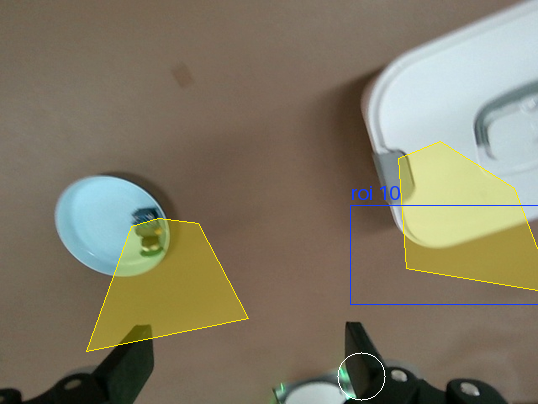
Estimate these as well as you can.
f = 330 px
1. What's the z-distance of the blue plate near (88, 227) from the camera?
Its depth is about 55.6 cm.
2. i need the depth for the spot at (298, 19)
Around 44.3 cm.
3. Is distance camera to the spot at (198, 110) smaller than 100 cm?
Yes
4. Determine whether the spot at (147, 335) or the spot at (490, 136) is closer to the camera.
The spot at (147, 335), by the look of it.
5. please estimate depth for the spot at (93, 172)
Maybe 52.3 cm.
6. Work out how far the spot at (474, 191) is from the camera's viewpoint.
Somewhere near 37.7 cm.
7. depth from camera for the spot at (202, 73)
Maybe 46.7 cm.
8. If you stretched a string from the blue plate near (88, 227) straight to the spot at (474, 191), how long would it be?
About 58.0 cm, straight-line.
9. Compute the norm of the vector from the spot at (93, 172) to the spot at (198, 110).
Around 20.3 cm, point to point.
